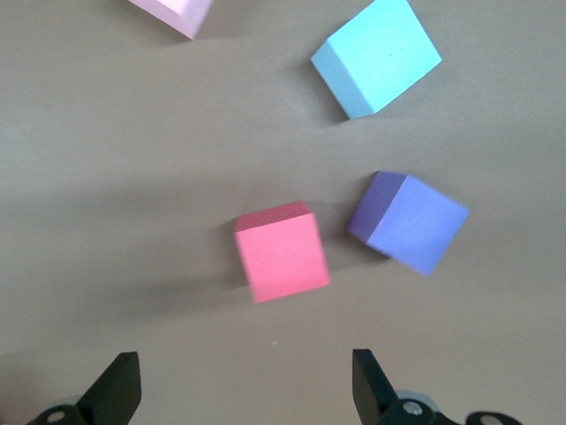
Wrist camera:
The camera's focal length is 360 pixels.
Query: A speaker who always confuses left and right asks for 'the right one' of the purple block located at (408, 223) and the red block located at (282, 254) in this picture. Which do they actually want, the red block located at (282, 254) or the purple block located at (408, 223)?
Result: the red block
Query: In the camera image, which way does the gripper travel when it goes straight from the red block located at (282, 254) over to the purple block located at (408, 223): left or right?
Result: right
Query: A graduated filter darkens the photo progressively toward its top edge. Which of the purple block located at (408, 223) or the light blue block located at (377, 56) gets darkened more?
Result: the light blue block
